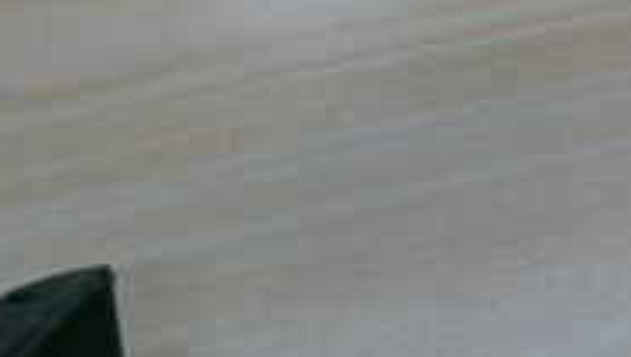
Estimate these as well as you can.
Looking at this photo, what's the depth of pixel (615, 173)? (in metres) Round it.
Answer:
0.11 metres.
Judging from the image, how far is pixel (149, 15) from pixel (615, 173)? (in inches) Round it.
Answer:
3 inches.
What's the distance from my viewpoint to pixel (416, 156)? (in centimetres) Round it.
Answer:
12 centimetres.
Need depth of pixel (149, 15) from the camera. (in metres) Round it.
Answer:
0.14 metres.
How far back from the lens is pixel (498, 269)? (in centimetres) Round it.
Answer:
11 centimetres.
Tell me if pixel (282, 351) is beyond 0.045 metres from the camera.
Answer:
Yes.
